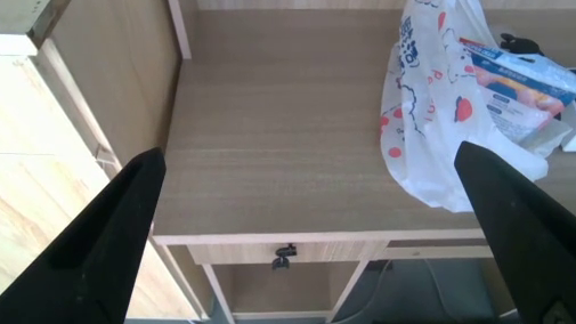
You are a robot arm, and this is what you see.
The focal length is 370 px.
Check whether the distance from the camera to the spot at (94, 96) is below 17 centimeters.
no
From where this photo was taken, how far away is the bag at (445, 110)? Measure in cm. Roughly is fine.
46 centimeters
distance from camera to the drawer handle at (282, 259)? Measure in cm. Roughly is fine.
52 centimeters
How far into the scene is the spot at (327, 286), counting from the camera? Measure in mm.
1033 millimeters
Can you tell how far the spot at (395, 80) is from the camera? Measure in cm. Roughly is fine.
59 centimeters
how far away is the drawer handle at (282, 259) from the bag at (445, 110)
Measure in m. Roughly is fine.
0.29 meters
